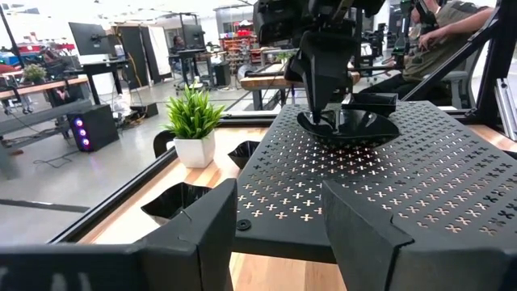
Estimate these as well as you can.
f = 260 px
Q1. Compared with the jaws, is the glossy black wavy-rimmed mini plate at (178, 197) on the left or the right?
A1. left

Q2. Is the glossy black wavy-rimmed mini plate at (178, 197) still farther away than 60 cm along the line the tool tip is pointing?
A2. no

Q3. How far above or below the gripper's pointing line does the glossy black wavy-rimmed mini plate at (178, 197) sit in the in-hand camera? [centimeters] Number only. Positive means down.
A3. 17.4

